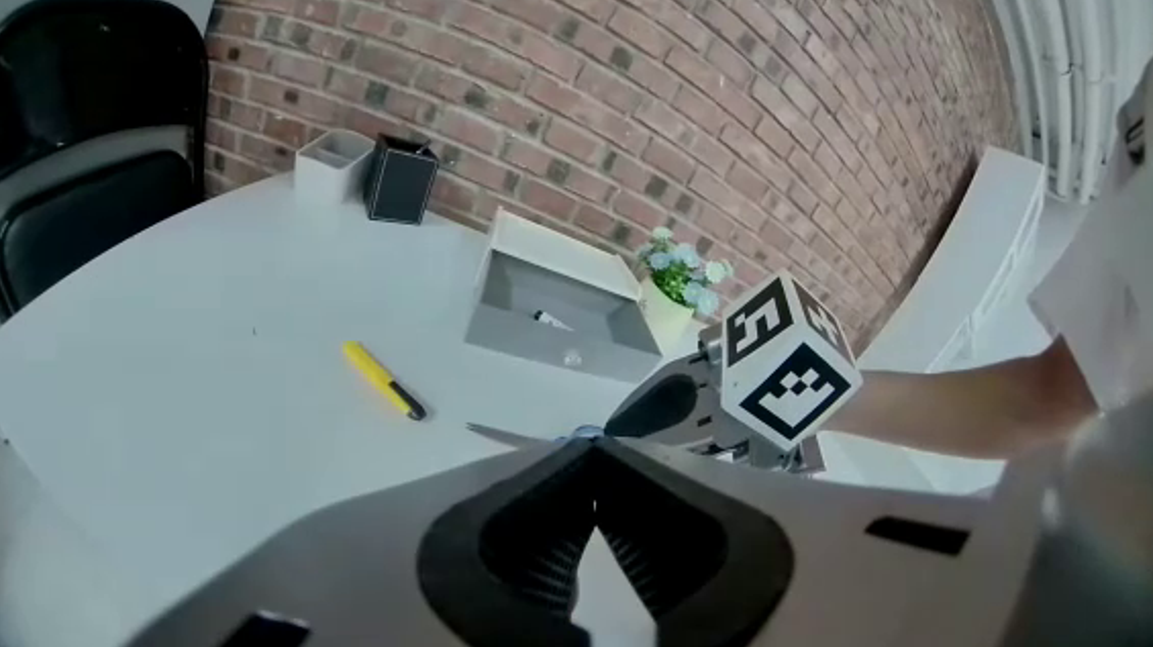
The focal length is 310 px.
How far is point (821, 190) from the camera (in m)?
0.662
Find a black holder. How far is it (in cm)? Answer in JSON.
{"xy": [400, 172], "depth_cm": 40.8}
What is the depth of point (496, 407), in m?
0.268
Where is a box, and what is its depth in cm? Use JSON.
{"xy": [554, 299], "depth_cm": 46.9}
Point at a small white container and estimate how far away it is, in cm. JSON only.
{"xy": [327, 164], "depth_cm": 39.9}
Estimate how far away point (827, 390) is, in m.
0.143
